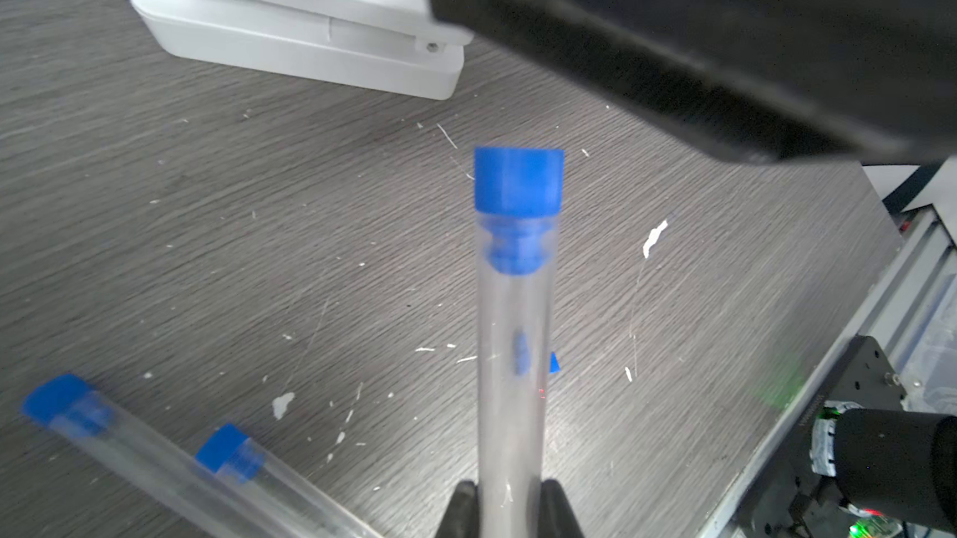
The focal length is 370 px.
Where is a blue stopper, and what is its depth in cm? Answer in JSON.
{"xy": [223, 449], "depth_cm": 14.1}
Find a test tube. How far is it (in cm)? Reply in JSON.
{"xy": [65, 405], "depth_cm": 13.0}
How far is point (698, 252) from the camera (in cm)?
27.7
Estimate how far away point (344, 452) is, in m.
0.169
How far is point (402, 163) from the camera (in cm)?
20.6
